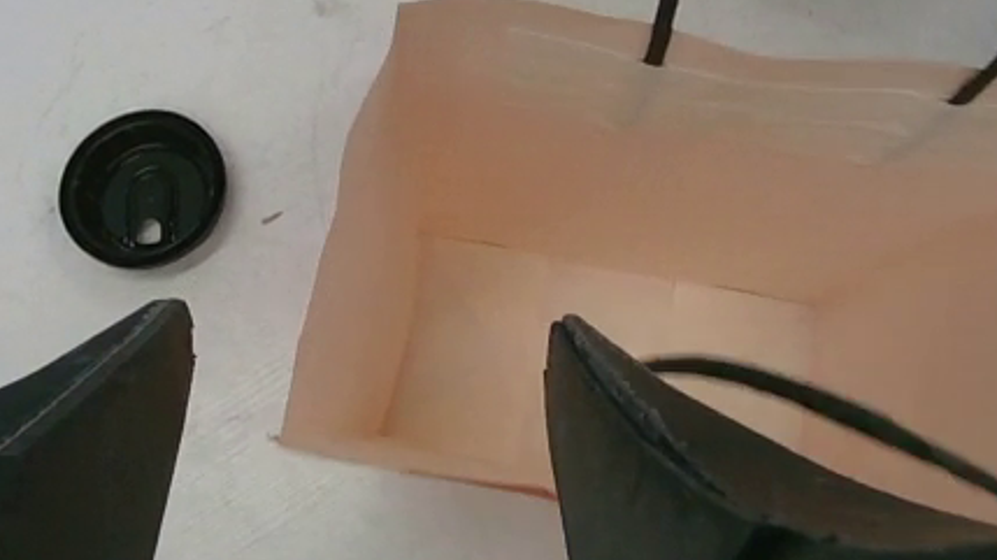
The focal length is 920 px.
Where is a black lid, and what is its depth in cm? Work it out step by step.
Position in the image: (145, 184)
Opposite edges: (61, 188), (226, 188)
Size in the image = 226 - 61 = 165 px
True size ≈ 8.9 cm
Depth = focal length × true size / size in the image = 920 × 8.9 / 165 = 49.6 cm
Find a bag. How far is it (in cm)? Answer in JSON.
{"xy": [861, 235], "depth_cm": 34.3}
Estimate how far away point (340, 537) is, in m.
0.45
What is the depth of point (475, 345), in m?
0.47
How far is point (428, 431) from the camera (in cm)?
46.2
